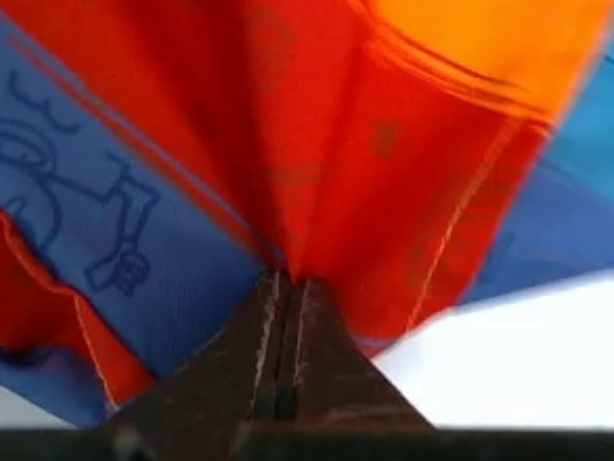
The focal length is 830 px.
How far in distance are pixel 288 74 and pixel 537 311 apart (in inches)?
2.76

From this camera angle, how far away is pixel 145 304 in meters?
0.146

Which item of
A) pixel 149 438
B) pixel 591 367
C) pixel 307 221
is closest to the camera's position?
pixel 149 438

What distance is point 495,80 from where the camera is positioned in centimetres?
15.1

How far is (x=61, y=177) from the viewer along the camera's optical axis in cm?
14.3

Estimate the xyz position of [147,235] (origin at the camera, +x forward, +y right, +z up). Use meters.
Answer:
(0.145, -0.028, -0.001)

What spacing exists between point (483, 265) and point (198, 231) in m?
0.054

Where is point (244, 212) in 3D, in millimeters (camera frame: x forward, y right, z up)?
(146, -11, 3)

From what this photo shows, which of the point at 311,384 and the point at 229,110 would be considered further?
the point at 229,110

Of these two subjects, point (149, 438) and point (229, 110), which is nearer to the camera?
point (149, 438)

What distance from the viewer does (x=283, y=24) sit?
142mm

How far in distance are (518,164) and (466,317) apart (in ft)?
0.107

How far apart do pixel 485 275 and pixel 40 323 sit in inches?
3.24

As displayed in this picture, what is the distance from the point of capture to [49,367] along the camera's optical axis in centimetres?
14.9

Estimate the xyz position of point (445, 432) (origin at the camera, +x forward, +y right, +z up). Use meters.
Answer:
(0.036, 0.006, -0.009)

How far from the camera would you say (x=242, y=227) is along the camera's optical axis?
14.7 cm

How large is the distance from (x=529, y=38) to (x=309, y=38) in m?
0.042

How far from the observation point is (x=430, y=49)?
0.149 meters

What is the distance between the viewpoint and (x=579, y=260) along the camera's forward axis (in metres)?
0.159

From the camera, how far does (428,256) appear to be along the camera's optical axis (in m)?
0.149

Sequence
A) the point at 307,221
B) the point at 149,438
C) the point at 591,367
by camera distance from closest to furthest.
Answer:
the point at 149,438
the point at 307,221
the point at 591,367

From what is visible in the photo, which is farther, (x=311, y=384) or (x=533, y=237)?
(x=533, y=237)

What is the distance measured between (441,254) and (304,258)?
0.026m
